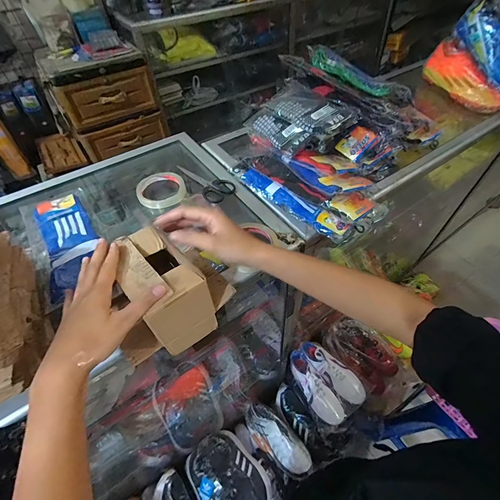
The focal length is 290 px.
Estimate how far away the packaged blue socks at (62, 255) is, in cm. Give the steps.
Edge pixels: (24, 206), (58, 306)
Actual size parallel to the image plane ≈ 17.5 cm
Size in the image = sqrt((58 - 24)^2 + (306 - 206)^2) = 106 px
Distance = focal length * actual size / size in the image = 290 * 17.5 / 106 = 47.9 cm
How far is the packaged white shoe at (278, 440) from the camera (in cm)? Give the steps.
Edge pixels: (247, 409), (311, 471)
Actual size parallel to the image plane ≈ 29.4 cm
Size in the image = sqrt((311 - 247)^2 + (471 - 409)^2) = 89 px
Distance = focal length * actual size / size in the image = 290 * 29.4 / 89 = 95.8 cm
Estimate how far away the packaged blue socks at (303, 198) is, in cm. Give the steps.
Edge pixels: (243, 159), (347, 238)
Actual size parallel to the image plane ≈ 24.4 cm
Size in the image = sqrt((347 - 243)^2 + (238 - 159)^2) = 131 px
Distance = focal length * actual size / size in the image = 290 * 24.4 / 131 = 54.0 cm
